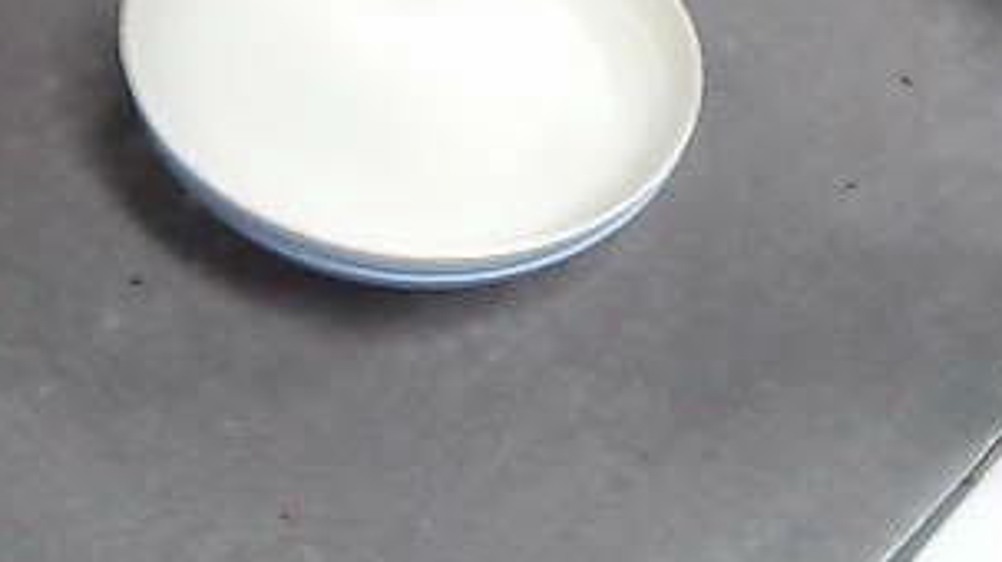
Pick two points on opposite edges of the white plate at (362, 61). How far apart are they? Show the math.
Physical size ≈ 21.5 cm
Opposite edges: (127, 69), (699, 69)
Apparent size = 699 − 127 = 572 px
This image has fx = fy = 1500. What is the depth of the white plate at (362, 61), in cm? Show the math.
Depth = focal length × physical size / apparent size = 1500 × 21.5 / 572 = 56.4 cm
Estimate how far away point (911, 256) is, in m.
0.599
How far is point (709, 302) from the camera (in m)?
0.569
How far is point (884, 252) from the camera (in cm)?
59.8
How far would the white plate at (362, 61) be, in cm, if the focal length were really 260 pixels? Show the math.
Depth = focal length × physical size / apparent size = 260 × 21.5 / 572 = 9.8 cm
